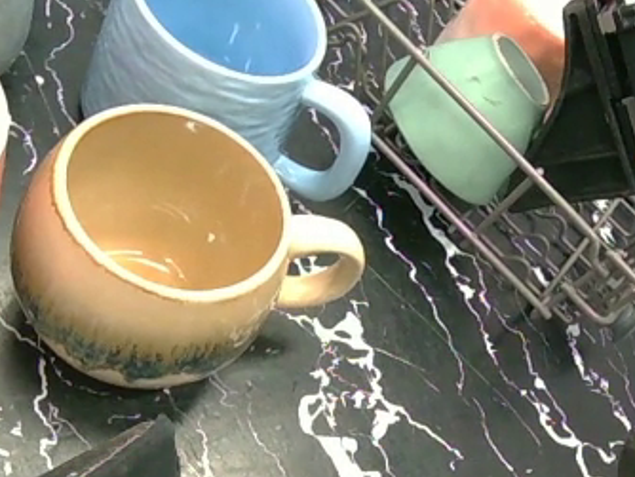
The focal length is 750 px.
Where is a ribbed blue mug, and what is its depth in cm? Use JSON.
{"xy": [211, 29], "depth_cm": 37.3}
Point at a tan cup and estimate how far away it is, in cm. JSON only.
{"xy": [156, 238], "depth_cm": 32.6}
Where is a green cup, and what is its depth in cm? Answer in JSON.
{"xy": [485, 67], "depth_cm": 38.8}
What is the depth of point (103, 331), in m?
0.254
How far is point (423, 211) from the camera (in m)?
0.451
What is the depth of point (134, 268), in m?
0.327
